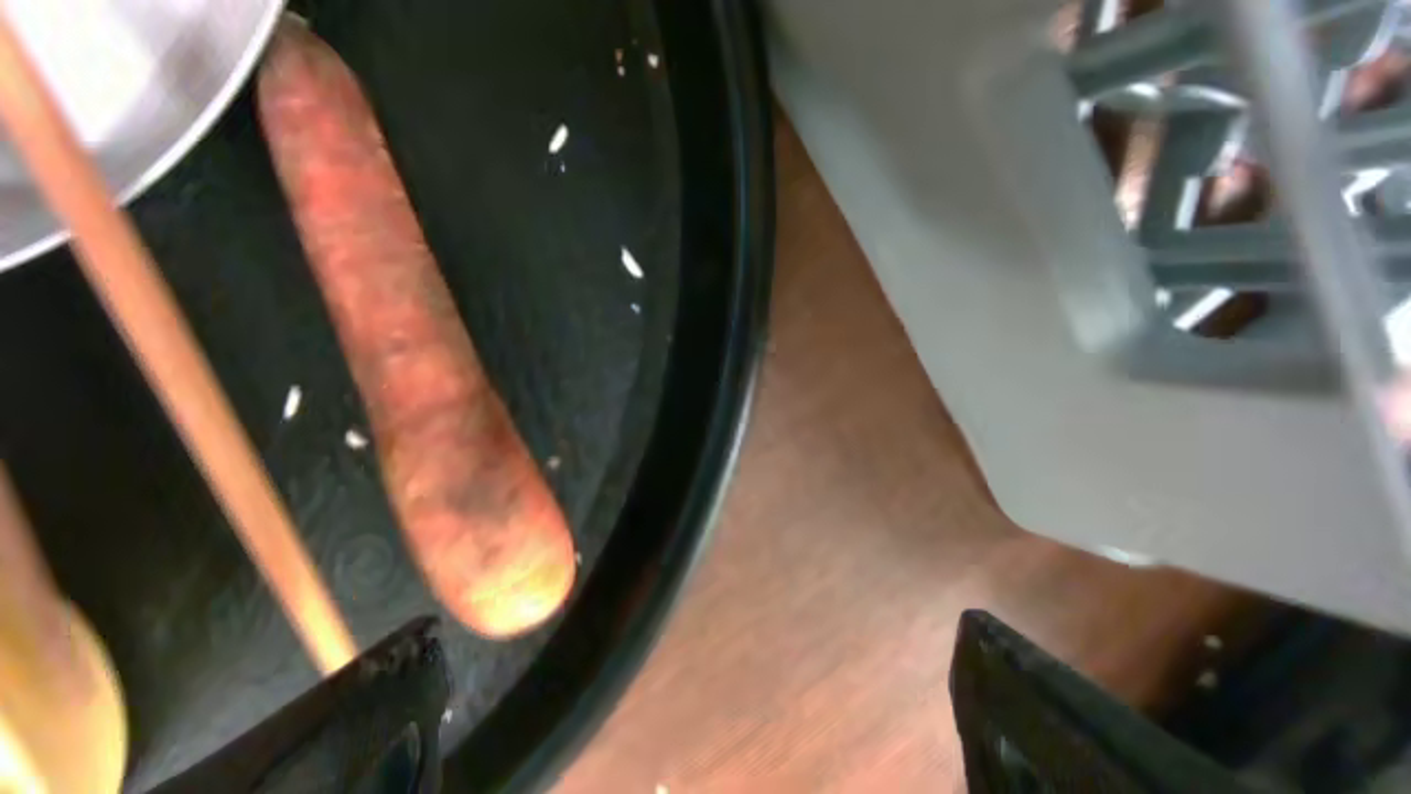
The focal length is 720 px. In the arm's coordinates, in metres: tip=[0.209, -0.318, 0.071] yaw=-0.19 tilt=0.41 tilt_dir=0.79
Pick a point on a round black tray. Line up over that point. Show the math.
Round black tray: at (724, 309)
Where the gripper would land: (627, 505)
Gap right in the image ~ 0.020 m
Gap up in the image ~ 0.046 m
Image right, in the arm's axes = (cos(yaw), sin(yaw)) = (cos(-0.19), sin(-0.19)) = (0.982, -0.189)
Image up, in the arm's axes = (-sin(yaw), cos(yaw)) = (0.189, 0.982)
Move = gap right * image right + gap up * image up = 0.020 * (0.982, -0.189) + 0.046 * (0.189, 0.982) = (0.028, 0.041) m
Goal = tip + move = (0.209, -0.318) + (0.028, 0.041) = (0.237, -0.277) m
Length of the move = sqrt(0.028**2 + 0.041**2) = 0.050 m
Lined up before moving (within 0.02 m)? 0.050 >= 0.02, so no
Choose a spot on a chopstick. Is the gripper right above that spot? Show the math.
Chopstick: at (164, 351)
Where the gripper would land: (627, 505)
Gap right in the image ~ -0.081 m
Gap up in the image ~ 0.037 m
Image right, in the arm's axes = (cos(yaw), sin(yaw)) = (cos(-0.19), sin(-0.19)) = (0.982, -0.189)
Image up, in the arm's axes = (-sin(yaw), cos(yaw)) = (0.189, 0.982)
Move = gap right * image right + gap up * image up = -0.081 * (0.982, -0.189) + 0.037 * (0.189, 0.982) = (-0.073, 0.052) m
Goal = tip + move = (0.209, -0.318) + (-0.073, 0.052) = (0.136, -0.266) m
Length of the move = sqrt((-0.073)**2 + 0.052**2) = 0.090 m
Lined up (within 0.02 m)? 0.090 >= 0.02, so no
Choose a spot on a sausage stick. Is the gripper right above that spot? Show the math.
Sausage stick: at (408, 331)
Where the gripper would land: (627, 505)
Gap right in the image ~ -0.043 m
Gap up in the image ~ 0.041 m
Image right, in the arm's axes = (cos(yaw), sin(yaw)) = (cos(-0.19), sin(-0.19)) = (0.982, -0.189)
Image up, in the arm's axes = (-sin(yaw), cos(yaw)) = (0.189, 0.982)
Move = gap right * image right + gap up * image up = -0.043 * (0.982, -0.189) + 0.041 * (0.189, 0.982) = (-0.034, 0.048) m
Goal = tip + move = (0.209, -0.318) + (-0.034, 0.048) = (0.175, -0.270) m
Length of the move = sqrt((-0.034)**2 + 0.048**2) = 0.059 m
Lined up (within 0.02 m)? 0.059 >= 0.02, so no
